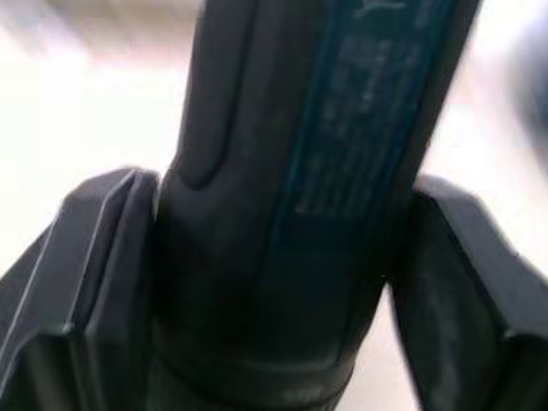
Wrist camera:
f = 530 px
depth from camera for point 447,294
That's 0.072 m.
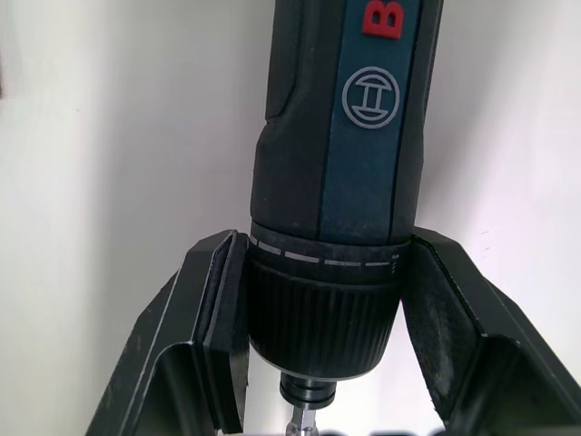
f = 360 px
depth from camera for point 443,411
That's 0.070 m.
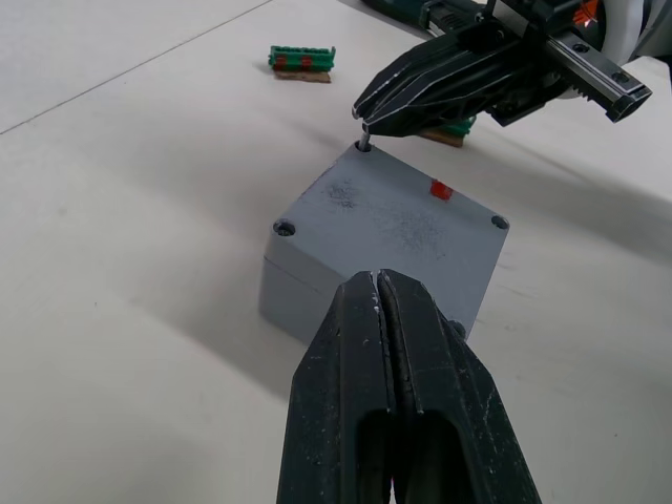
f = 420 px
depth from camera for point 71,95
That's 0.262 m.
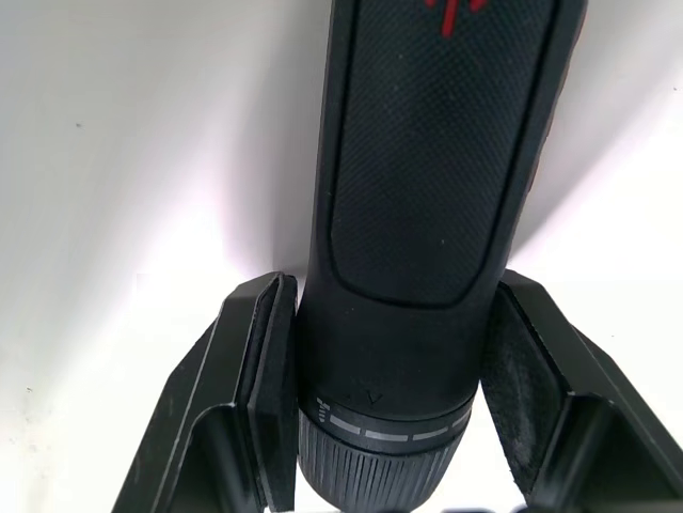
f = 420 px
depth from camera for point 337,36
That's 0.061 m.
